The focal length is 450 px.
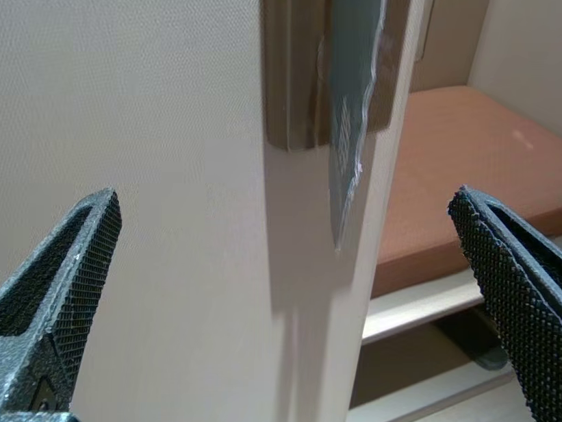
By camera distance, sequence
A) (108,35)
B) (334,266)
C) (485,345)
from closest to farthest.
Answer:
(108,35) < (334,266) < (485,345)

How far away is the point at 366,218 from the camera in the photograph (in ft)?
1.143

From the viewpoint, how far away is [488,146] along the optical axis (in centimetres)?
87.8

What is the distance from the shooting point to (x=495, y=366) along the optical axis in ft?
3.318

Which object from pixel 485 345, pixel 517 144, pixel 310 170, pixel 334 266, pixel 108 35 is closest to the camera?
pixel 108 35

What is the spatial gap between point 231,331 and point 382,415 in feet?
2.314

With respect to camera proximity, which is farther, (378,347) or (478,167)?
(378,347)

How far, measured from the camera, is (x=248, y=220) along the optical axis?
0.299 meters

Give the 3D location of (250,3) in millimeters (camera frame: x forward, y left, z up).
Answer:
(217, 15, 101)

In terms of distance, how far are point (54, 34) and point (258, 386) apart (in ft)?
1.142

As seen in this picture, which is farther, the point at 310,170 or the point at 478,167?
the point at 478,167

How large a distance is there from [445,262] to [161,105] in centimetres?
59.6

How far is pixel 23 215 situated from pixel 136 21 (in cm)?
11.8

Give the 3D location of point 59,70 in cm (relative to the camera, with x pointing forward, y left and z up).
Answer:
(19.8, 10.2, 6.4)

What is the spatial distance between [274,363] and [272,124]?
248 mm

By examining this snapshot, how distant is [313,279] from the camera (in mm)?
364

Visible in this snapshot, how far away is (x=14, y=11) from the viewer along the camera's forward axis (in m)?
0.177

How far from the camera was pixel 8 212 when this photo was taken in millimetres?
223

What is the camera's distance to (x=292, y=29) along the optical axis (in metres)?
0.217

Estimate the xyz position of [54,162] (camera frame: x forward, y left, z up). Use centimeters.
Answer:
(22.0, 11.6, 2.5)

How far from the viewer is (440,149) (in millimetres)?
870

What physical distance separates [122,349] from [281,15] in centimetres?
25.0
